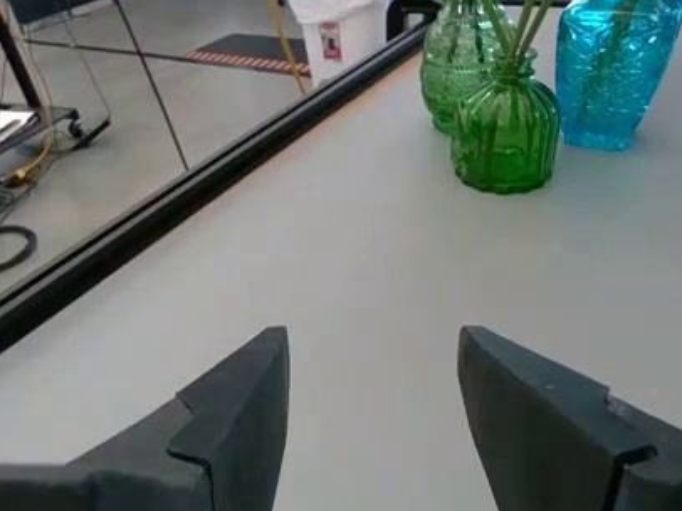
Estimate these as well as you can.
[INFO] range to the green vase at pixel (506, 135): 0.338 metres
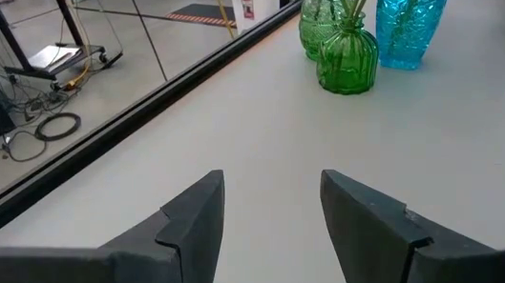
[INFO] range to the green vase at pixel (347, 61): 0.338 metres
